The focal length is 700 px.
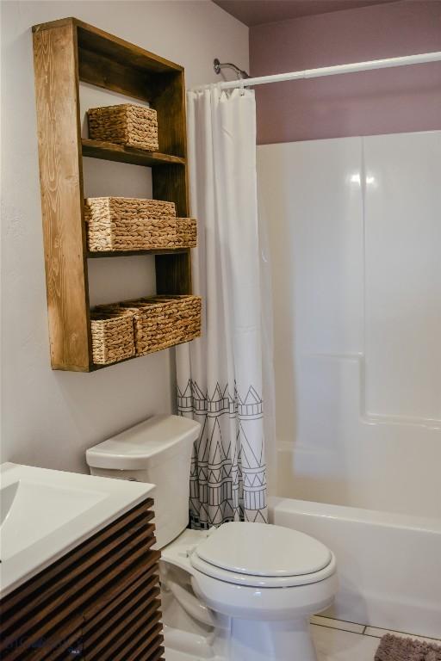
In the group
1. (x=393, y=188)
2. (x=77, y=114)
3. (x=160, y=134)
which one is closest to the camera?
(x=77, y=114)

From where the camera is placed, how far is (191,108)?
8.50ft

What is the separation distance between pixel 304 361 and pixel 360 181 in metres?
0.87

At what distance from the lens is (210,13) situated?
293cm

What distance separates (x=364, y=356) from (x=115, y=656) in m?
1.96

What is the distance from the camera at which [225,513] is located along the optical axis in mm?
2746

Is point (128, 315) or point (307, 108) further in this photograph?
point (307, 108)

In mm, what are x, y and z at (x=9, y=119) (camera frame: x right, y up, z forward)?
(-547, 547, 1804)

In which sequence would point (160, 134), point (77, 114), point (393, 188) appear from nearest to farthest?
1. point (77, 114)
2. point (160, 134)
3. point (393, 188)

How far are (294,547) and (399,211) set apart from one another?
5.35ft

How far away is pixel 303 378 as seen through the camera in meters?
3.32

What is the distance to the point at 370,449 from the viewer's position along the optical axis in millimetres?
3168

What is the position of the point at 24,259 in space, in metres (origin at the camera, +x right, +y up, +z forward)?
(-0.53, 0.19, 1.88)

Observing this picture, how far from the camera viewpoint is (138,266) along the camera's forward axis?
2.44 meters

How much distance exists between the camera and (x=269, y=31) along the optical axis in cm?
334

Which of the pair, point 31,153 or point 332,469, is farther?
point 332,469

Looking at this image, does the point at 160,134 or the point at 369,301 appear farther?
the point at 369,301

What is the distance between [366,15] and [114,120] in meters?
1.64

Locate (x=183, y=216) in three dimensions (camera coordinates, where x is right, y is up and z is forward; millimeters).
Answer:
(-128, 399, 2439)

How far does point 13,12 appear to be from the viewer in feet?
5.95

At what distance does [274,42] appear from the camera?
333cm

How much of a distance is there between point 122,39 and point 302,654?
2022mm

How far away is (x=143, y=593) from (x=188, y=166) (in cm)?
147
